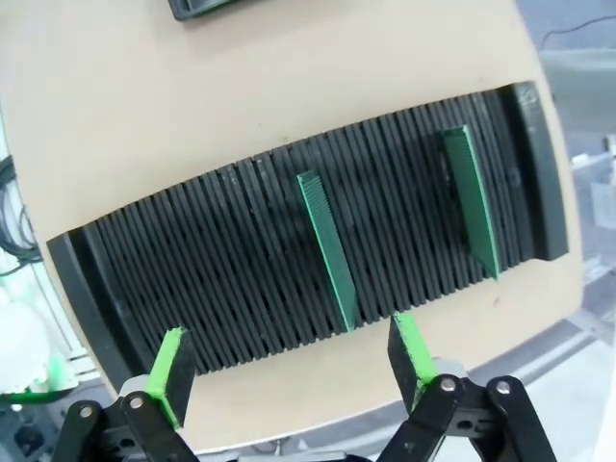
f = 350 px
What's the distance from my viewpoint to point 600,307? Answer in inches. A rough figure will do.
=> 55 in.
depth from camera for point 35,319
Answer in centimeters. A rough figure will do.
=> 43 cm.
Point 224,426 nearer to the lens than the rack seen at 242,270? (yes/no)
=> No.
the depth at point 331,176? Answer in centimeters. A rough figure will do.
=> 29 cm.
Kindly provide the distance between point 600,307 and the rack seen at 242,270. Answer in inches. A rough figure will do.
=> 79 in.
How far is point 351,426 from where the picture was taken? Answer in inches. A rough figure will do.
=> 54 in.
